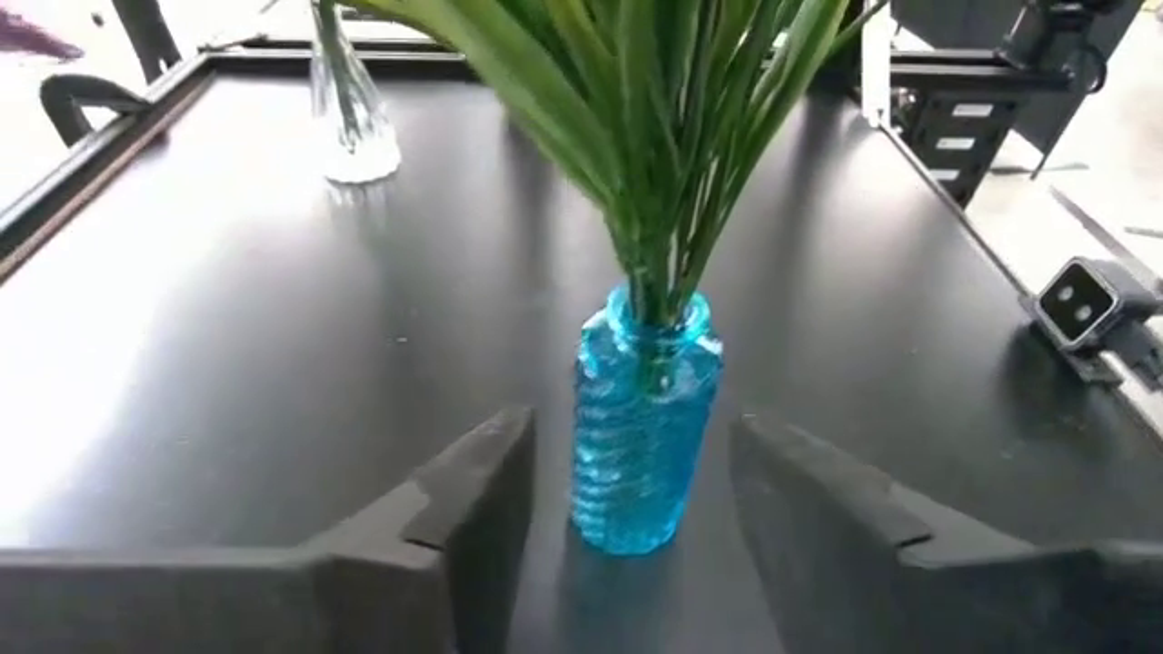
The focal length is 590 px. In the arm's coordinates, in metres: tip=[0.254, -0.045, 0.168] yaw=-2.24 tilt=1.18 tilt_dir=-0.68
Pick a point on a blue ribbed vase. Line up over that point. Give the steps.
Blue ribbed vase: pixel (647, 436)
Where the gripper would land: below the image
Offset right in the image ≈ 0.014 m
Offset up in the image ≈ 0.063 m
Image right, in the arm's axes = (cos(yaw), sin(yaw)) = (cos(-2.24), sin(-2.24)) = (-0.620, -0.784)
Image up, in the arm's axes = (-sin(yaw), cos(yaw)) = (0.784, -0.620)
Move = offset right × image right + offset up × image up = 0.014 × (-0.620, -0.784) + 0.063 × (0.784, -0.620) = (0.041, -0.050) m
Target = tip + move = (0.254, -0.045) + (0.041, -0.050) = (0.295, -0.095) m
Distance to move = √(0.041² + (-0.050)²) = 0.065 m
Lined up before the move (within 0.02 m)? 0.065 ≥ 0.02, so no
